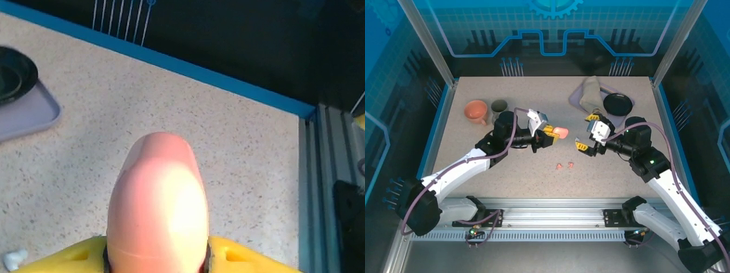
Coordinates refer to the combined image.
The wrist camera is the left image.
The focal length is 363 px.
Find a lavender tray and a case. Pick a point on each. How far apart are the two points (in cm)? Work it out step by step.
Lavender tray: at (27, 117), depth ≈ 49.6 cm
Case: at (159, 230), depth ≈ 6.6 cm
Offset across the image ≈ 17.6 cm
Depth offset = 49.6 - 6.6 = 43.0 cm
Distance = √(offset across the image² + depth offset²) = √(17.6² + 43.0²) = 46.5 cm
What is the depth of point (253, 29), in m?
0.652
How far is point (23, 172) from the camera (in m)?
0.427
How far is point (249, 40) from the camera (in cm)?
66.5
